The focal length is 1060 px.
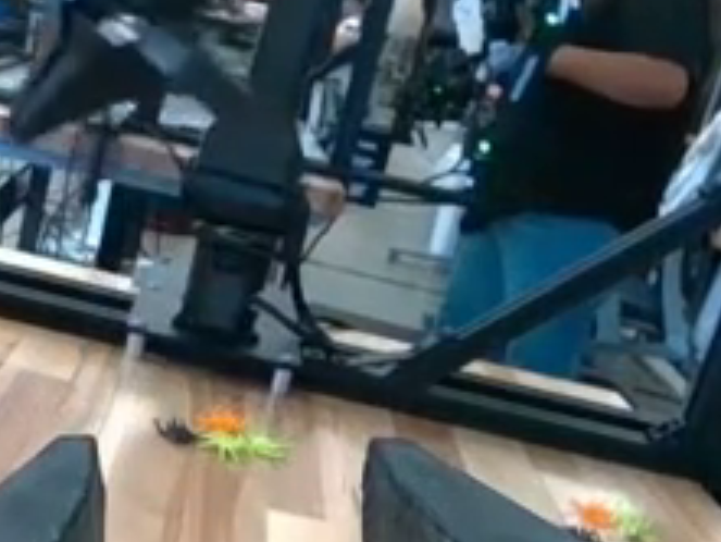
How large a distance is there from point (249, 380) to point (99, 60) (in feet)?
1.012

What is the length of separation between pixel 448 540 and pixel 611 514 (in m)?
0.651

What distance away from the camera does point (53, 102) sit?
1.742 ft

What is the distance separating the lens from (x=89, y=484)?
88mm

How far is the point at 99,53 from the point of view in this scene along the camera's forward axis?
0.517m

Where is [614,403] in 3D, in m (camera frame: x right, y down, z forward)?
(0.202, 0.110, 0.922)

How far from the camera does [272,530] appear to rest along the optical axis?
1.795 feet

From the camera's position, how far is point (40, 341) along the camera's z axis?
0.719 metres

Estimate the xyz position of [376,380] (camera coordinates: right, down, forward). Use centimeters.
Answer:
(0.8, 8.0, 78.3)

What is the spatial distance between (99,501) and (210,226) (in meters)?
0.657

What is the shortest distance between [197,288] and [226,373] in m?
0.065

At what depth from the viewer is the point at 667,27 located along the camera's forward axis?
1849 mm

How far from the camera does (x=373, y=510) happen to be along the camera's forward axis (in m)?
0.102

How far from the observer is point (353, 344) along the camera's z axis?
0.849 metres

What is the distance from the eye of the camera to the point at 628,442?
810mm

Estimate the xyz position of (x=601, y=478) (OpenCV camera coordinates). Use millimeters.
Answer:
(161, 143, 769)
